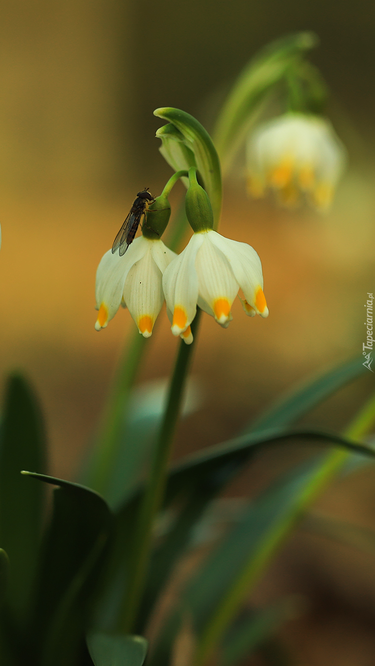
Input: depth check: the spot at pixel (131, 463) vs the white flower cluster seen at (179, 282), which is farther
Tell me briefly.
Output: It would be the spot at pixel (131, 463).
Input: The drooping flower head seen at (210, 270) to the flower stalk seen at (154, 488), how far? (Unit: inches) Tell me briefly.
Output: 1.5 inches or so.
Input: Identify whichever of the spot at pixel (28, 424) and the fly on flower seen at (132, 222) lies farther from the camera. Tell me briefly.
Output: The farther one is the spot at pixel (28, 424).
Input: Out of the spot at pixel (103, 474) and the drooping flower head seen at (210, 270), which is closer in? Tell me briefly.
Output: The drooping flower head seen at (210, 270) is closest.
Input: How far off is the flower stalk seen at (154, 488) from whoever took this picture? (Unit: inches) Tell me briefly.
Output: About 4.2 inches.
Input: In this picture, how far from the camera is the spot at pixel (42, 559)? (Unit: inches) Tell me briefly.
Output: About 4.5 inches from the camera.
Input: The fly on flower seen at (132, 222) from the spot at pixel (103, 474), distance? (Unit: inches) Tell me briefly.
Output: It's about 2.8 inches.
